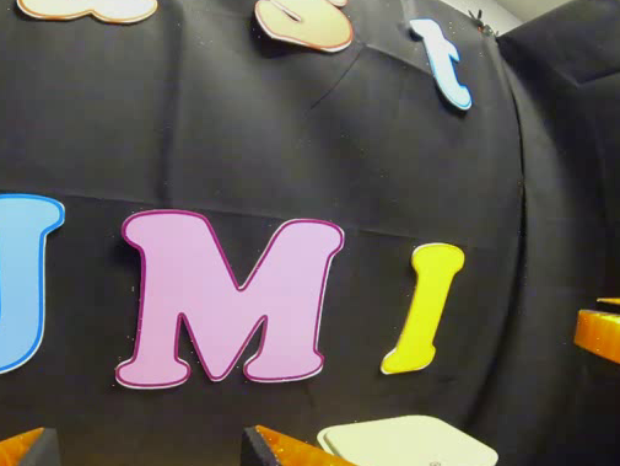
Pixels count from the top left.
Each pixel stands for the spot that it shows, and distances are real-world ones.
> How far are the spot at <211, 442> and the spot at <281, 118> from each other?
62.0 centimeters
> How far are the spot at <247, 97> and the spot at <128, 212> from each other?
27.3 centimeters
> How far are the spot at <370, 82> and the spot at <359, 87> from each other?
3.4 centimeters
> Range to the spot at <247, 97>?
57.5 centimeters
